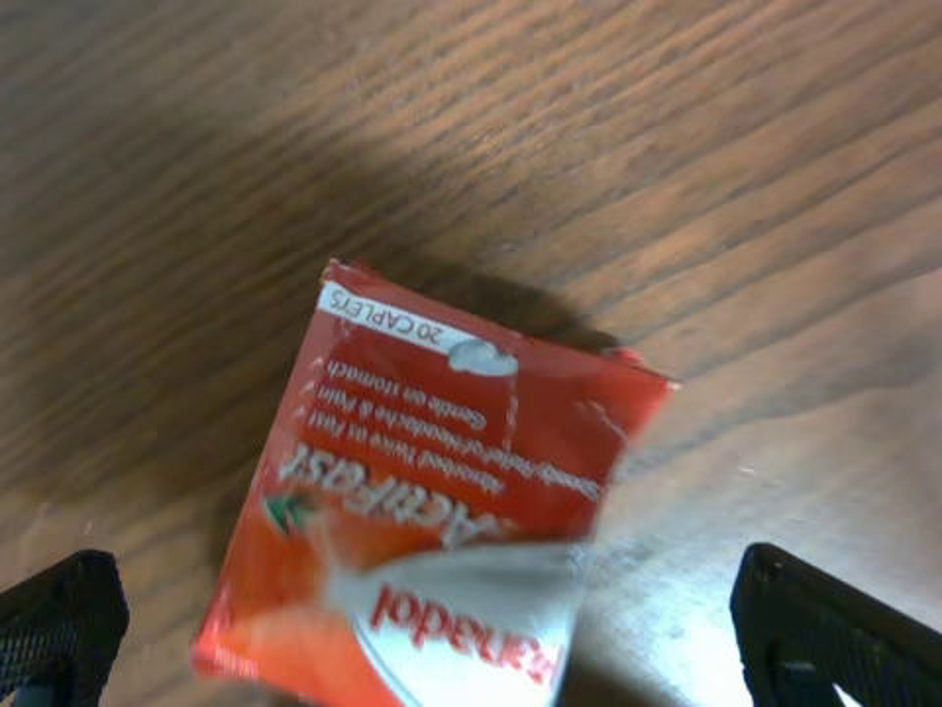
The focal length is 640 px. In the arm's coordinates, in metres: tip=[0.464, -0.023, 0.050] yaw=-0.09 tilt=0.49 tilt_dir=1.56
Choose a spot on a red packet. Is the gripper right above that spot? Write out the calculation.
Red packet: at (458, 425)
Going straight down, the gripper lands at: (412, 543)
Gap right in the image: about 0.008 m
Gap up in the image: about 0.022 m
Image right, in the arm's axes = (cos(yaw), sin(yaw)) = (cos(-0.09), sin(-0.09)) = (0.996, -0.090)
Image up, in the arm's axes = (-sin(yaw), cos(yaw)) = (0.090, 0.996)
Move = gap right * image right + gap up * image up = 0.008 * (0.996, -0.090) + 0.022 * (0.090, 0.996) = (0.010, 0.021) m
New position = tip + move = (0.464, -0.023) + (0.010, 0.021) = (0.474, -0.002) m
Length of the move = sqrt(0.010^2 + 0.021^2) = 0.023 m
Lined up (within 0.02 m)? 0.023 >= 0.02, so no
